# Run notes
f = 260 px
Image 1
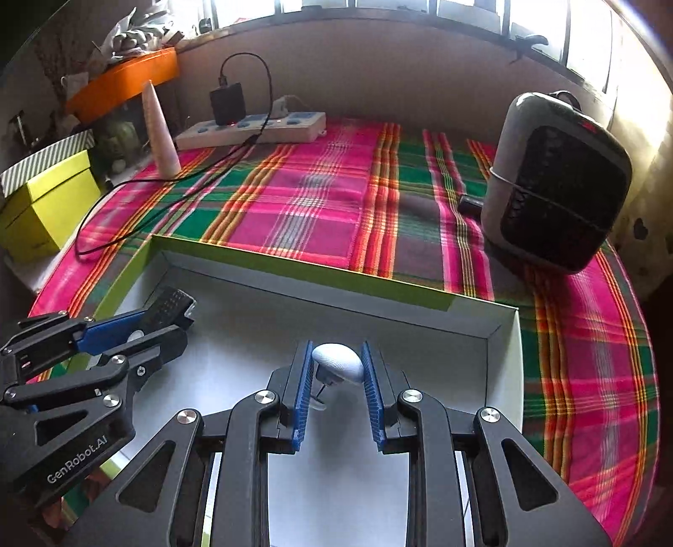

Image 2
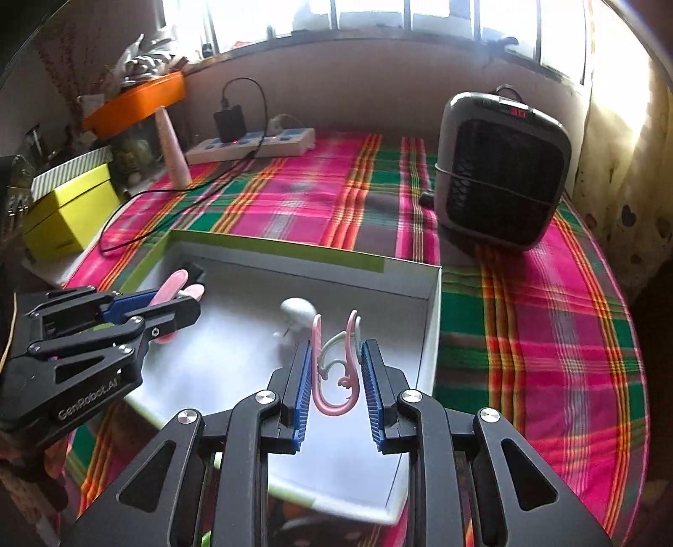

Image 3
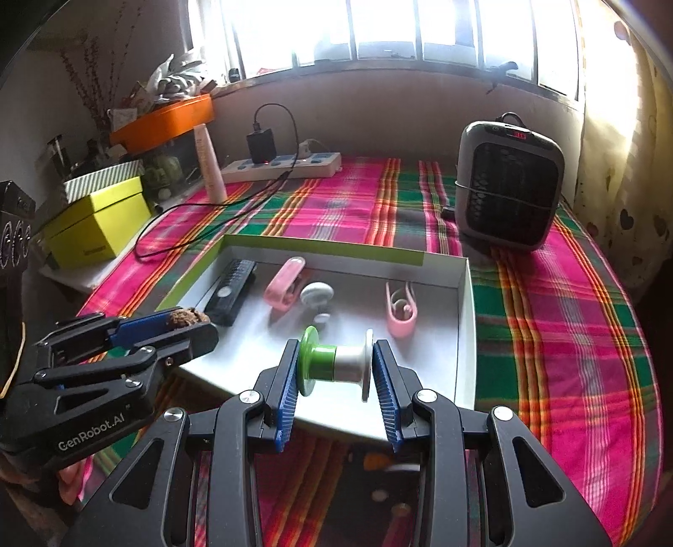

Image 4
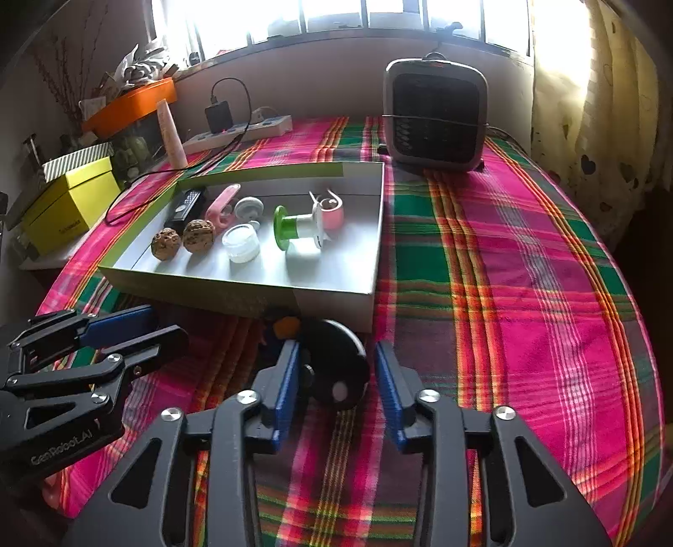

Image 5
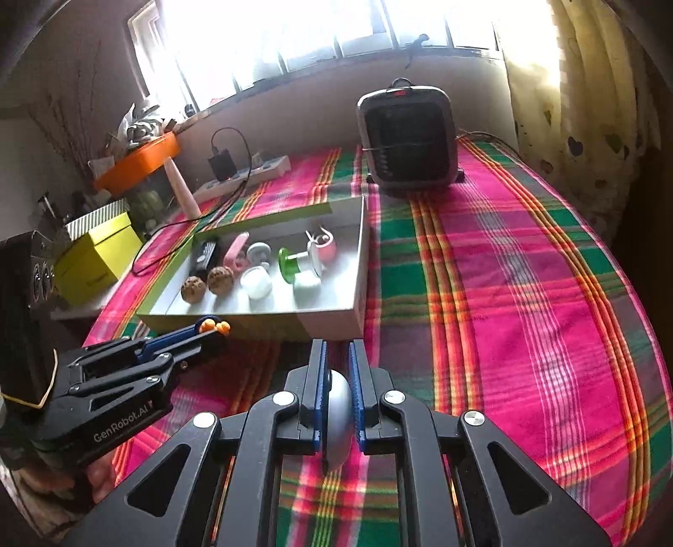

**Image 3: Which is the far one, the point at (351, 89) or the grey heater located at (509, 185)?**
the point at (351, 89)

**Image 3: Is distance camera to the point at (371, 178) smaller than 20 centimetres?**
no

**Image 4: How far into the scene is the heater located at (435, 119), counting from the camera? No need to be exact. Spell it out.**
twenty-two centimetres

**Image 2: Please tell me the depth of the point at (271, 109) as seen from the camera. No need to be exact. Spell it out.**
forty-five centimetres

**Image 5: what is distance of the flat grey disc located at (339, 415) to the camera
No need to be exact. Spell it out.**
nine centimetres

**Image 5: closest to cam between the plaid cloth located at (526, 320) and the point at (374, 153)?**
the plaid cloth located at (526, 320)

